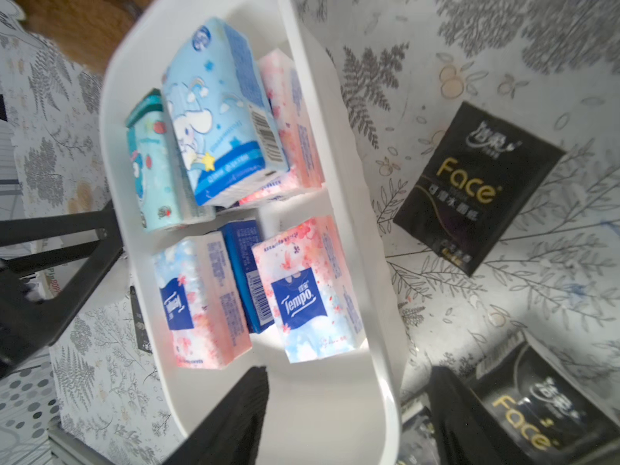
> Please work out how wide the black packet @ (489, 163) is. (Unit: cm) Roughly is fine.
4 centimetres.
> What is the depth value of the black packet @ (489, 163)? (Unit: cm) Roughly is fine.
11 centimetres.
